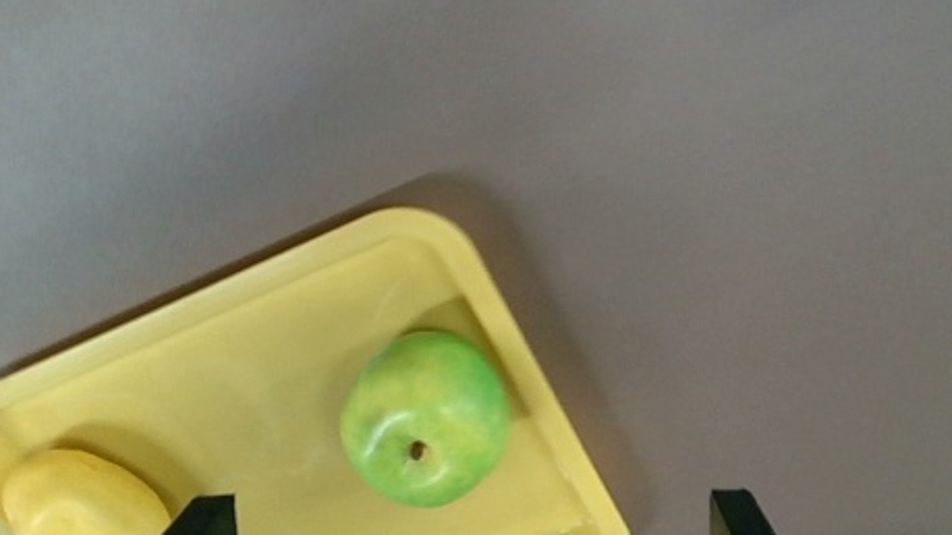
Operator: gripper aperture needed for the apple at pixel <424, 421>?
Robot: approximately 8.2 centimetres
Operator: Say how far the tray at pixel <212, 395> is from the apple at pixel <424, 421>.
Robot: approximately 14.9 centimetres
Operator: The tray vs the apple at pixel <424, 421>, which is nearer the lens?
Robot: the apple
